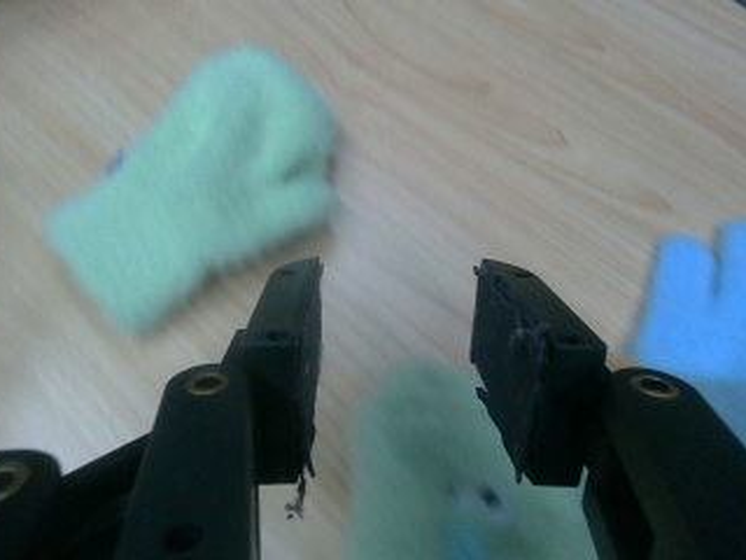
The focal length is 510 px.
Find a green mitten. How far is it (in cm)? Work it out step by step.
Pixel: (217, 187)
Edges: (99, 305), (313, 90)
Apparent size = √((313 − 99)² + (305 − 90)²) = 303 px
Actual size ≈ 11.0 cm
Depth = focal length × actual size / apparent size = 510 × 11.0 / 303 = 18.5 cm
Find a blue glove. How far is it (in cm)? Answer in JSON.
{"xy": [742, 325], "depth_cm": 17.3}
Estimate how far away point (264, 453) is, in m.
0.079
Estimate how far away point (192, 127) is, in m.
0.190
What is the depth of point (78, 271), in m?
0.168
